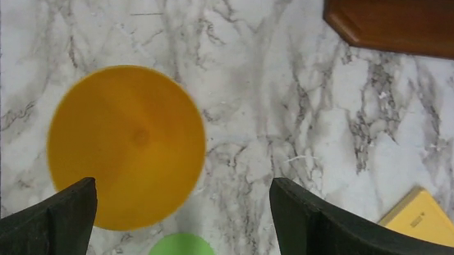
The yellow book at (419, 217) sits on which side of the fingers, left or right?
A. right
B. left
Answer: A
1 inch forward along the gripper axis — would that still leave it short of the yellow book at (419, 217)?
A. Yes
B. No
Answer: A
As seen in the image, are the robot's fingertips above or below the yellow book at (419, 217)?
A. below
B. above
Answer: B
